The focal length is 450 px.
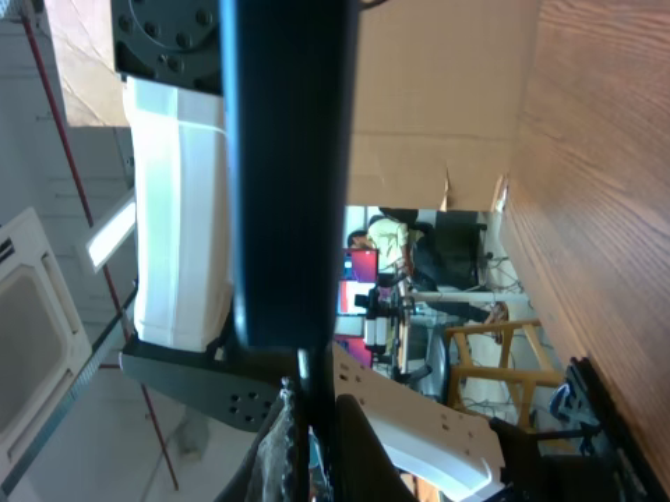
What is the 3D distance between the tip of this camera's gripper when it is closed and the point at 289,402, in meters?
0.015

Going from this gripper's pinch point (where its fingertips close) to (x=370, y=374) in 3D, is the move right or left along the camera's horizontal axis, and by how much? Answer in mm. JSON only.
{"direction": "right", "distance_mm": 31}

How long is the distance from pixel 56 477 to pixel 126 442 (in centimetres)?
84.1

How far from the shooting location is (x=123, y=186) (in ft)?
10.084

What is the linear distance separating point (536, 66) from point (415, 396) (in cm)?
56.5

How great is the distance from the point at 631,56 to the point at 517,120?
314mm

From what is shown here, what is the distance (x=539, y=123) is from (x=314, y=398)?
70.3 centimetres

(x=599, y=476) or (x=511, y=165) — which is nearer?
(x=599, y=476)

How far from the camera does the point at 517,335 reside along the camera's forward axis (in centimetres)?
223.3

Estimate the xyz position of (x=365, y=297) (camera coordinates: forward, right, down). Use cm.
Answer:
(272.1, 18.0, 28.0)

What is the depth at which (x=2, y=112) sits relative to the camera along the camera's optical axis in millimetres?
2810

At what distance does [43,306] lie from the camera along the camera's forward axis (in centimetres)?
204.6

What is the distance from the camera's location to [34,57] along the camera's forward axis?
2389 mm

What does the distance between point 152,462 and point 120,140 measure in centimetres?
305.7

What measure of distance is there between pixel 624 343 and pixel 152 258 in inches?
17.56

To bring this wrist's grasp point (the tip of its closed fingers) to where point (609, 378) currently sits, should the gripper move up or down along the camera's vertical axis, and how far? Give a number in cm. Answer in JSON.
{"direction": "down", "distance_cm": 10.0}

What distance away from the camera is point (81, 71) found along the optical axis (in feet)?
2.499

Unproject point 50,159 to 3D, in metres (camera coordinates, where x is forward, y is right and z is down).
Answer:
(2.960, -1.881, -0.606)

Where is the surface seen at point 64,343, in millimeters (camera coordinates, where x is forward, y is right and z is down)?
(2187, -1318, 453)

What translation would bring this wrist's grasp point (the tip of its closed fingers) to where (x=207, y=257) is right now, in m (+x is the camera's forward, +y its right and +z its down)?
(0.171, -0.074, -0.031)

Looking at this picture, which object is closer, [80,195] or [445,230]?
[80,195]

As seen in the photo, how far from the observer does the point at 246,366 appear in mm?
312

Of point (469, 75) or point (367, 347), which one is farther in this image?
point (367, 347)

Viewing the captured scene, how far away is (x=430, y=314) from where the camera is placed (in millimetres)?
2972

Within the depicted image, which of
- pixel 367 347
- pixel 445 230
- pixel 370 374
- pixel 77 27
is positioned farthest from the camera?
pixel 445 230

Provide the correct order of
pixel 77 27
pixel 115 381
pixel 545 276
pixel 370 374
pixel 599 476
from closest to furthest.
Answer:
pixel 370 374
pixel 599 476
pixel 545 276
pixel 77 27
pixel 115 381

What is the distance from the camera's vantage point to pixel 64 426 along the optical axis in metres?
3.115
